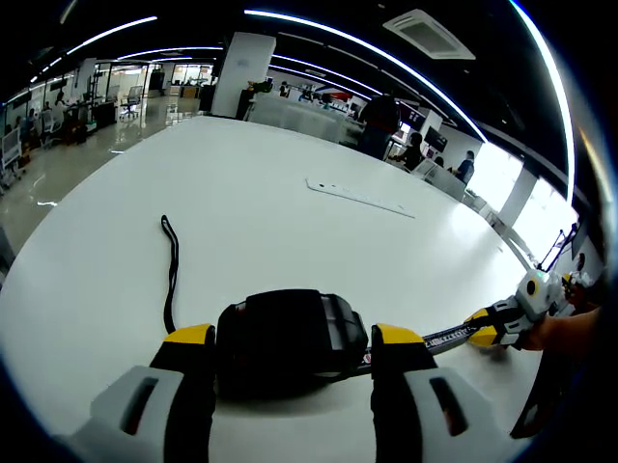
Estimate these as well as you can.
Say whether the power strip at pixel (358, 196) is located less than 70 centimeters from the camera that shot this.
yep
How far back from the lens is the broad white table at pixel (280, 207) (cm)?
Around 30.3 centimeters.
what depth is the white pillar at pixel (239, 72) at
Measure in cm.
The camera is 344.3 centimeters from the white pillar at pixel (239, 72).
